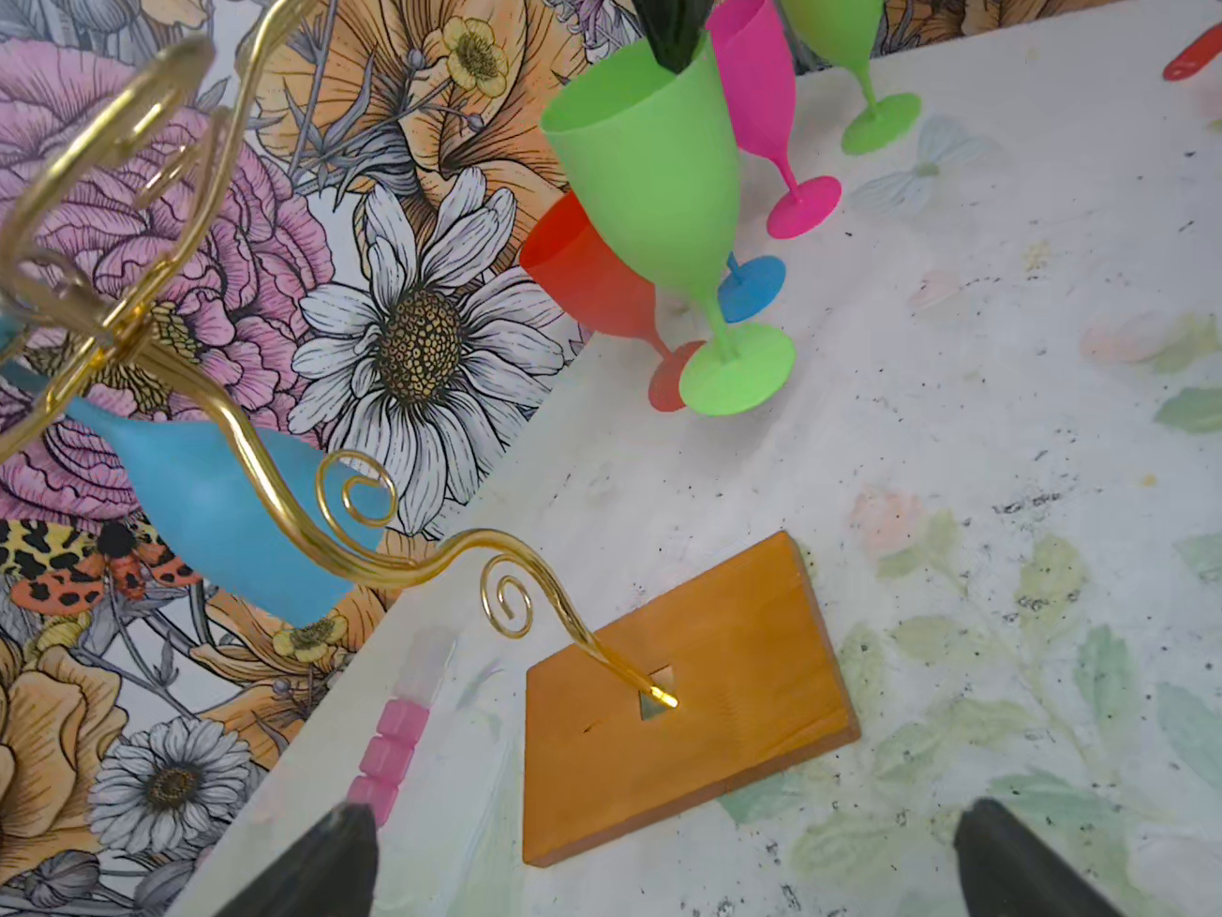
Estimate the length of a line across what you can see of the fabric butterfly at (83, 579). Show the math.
Actual size ~ 6.4 cm
Endpoints: (83, 531), (83, 610)
Size in pixels = 610 - 531 = 79 px
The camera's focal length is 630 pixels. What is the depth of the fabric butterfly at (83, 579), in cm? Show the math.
Depth = focal length * actual size / size in pixels = 630 * 6.4 / 79 = 51.0 cm
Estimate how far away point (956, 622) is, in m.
0.326
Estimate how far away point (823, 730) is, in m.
0.314
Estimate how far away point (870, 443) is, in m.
0.416
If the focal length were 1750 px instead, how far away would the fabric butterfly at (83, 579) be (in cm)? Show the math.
Depth = focal length * actual size / size in pixels = 1750 * 6.4 / 79 = 141.8 cm
